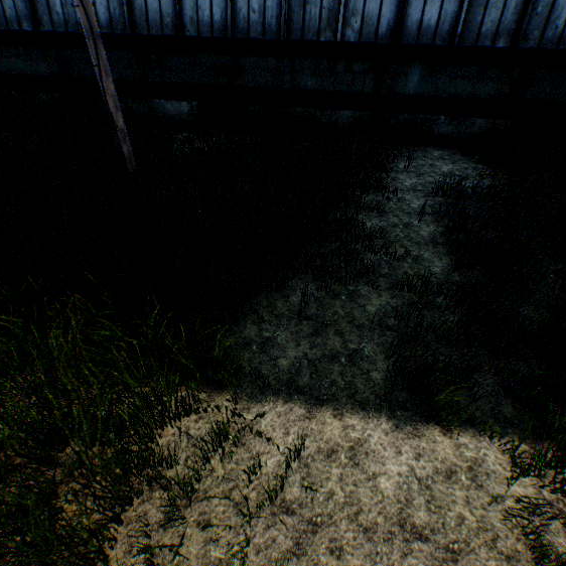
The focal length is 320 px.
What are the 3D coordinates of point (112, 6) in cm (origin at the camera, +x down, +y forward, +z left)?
(-760, 858, 469)

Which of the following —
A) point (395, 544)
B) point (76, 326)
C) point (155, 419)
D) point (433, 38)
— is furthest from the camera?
point (433, 38)

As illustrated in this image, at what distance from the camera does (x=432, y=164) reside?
7.91 meters

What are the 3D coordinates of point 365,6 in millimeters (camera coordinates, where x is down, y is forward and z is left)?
(-6910, 7904, -2045)

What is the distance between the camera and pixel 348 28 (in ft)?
26.8

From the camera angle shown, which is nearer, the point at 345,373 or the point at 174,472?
the point at 174,472

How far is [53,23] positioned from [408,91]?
1026cm

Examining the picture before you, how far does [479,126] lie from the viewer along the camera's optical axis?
8800 mm

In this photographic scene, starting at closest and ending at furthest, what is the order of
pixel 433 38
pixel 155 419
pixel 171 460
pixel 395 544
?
pixel 395 544
pixel 171 460
pixel 155 419
pixel 433 38

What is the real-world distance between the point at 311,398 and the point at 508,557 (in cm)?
178

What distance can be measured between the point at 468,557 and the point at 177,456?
7.51 ft

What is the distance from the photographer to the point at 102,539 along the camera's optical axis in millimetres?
2206

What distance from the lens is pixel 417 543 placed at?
2434mm

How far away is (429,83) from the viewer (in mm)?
8615

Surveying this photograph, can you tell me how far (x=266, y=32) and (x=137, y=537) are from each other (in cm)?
1047

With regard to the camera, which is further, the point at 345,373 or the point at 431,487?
the point at 345,373

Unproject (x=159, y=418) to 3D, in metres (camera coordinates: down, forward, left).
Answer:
(1.21, 2.90, 1.11)

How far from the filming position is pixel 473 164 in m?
7.98

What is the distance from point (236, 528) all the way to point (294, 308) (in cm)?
233

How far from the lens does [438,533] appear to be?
8.15ft

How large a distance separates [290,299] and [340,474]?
2102mm

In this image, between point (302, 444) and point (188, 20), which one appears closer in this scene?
point (302, 444)

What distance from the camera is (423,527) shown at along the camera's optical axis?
8.22 ft
